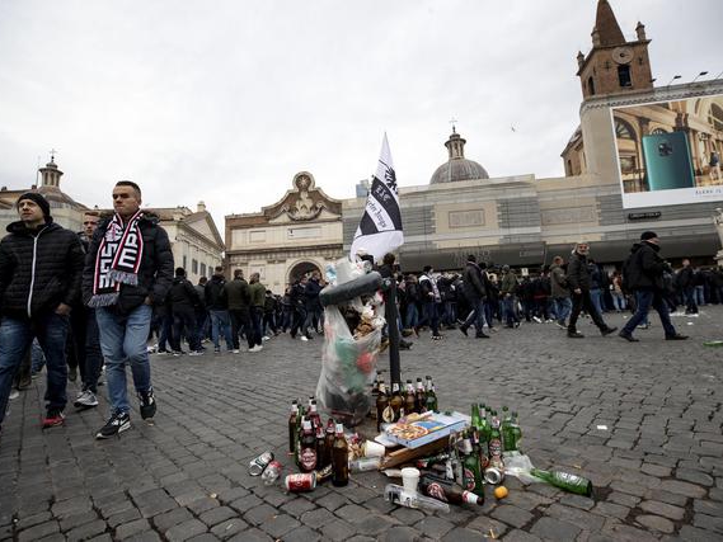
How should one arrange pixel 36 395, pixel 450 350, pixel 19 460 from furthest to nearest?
pixel 450 350 → pixel 36 395 → pixel 19 460

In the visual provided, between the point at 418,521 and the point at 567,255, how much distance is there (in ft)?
107

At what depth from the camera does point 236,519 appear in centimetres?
208

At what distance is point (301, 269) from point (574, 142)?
142 ft

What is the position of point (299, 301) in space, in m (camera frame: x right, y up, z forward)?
(-2.25, -1.10, 13.79)

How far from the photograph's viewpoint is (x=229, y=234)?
39.8 metres

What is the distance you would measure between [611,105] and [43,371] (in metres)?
42.5

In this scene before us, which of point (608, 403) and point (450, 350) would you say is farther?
point (450, 350)

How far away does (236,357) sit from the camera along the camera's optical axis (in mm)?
8724

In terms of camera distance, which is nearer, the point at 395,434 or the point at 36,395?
the point at 395,434

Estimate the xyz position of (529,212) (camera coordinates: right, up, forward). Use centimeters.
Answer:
(1394, 487, 3208)

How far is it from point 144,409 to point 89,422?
734 millimetres

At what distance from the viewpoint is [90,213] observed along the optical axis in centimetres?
546

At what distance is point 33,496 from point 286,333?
1372cm

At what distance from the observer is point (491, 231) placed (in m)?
32.5

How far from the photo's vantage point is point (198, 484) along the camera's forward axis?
8.16ft

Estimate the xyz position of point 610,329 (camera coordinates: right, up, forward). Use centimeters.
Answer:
(548, -129, 851)

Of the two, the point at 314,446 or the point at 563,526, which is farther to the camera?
the point at 314,446

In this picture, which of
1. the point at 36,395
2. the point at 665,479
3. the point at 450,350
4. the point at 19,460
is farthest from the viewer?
the point at 450,350

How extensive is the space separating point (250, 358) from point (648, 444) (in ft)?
23.6

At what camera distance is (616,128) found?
3311cm

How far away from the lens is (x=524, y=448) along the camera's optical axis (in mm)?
2835

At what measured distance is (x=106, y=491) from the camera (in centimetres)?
241
